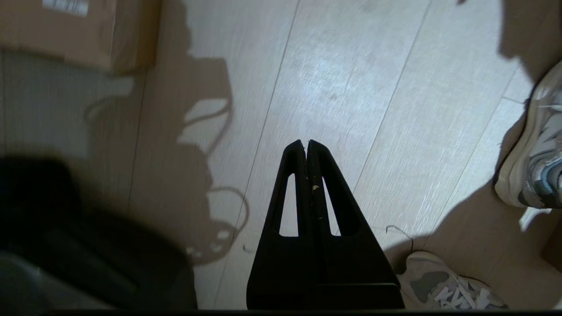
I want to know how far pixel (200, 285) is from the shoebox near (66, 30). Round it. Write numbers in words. Fifty-three centimetres.
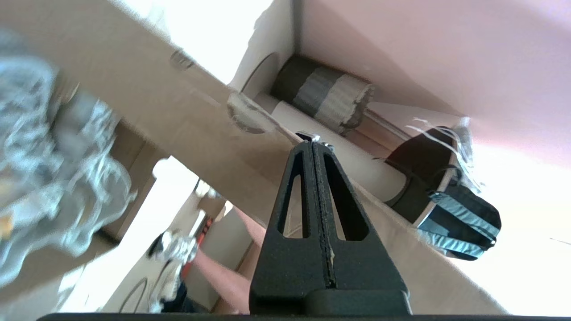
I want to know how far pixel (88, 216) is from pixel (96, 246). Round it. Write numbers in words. Twelve centimetres.
